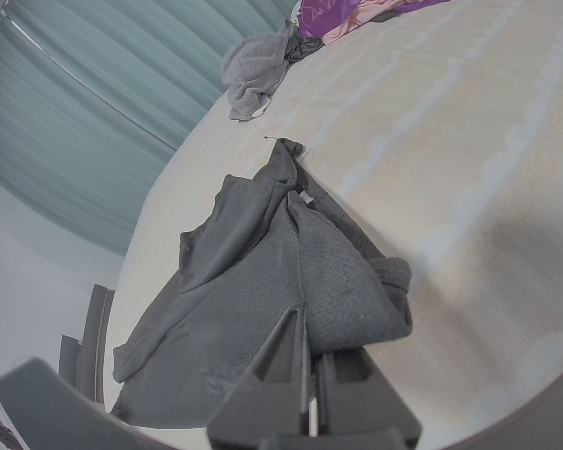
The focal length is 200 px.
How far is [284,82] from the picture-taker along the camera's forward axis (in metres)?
0.354

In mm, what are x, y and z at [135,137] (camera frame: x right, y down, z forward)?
(-1190, -657, 1330)

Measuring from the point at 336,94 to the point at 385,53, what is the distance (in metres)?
0.087

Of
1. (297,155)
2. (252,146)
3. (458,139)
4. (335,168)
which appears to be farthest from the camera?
(252,146)

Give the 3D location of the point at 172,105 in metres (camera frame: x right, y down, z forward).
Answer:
(-0.832, -0.850, 1.233)

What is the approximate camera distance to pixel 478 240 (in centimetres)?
6.9

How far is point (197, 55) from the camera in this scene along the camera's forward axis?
3.370ft

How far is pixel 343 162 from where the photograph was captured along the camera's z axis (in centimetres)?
15.2

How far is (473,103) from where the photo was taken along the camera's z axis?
8.3 cm

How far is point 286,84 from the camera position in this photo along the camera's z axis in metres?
0.335

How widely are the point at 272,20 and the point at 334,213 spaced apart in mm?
1644

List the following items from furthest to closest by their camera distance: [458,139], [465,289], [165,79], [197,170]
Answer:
[165,79]
[197,170]
[458,139]
[465,289]

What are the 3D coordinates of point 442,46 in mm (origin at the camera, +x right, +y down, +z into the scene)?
(161, -181, 112)

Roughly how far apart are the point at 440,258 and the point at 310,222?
0.251ft

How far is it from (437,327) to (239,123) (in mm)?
466

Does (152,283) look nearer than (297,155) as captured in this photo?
No

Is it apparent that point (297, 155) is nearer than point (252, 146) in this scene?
Yes

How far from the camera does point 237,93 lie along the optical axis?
1.065ft

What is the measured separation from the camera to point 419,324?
77mm

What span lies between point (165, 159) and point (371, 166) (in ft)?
5.996

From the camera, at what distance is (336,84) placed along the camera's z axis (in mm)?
210

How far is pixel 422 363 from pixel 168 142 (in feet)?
6.013

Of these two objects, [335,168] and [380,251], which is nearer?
[380,251]
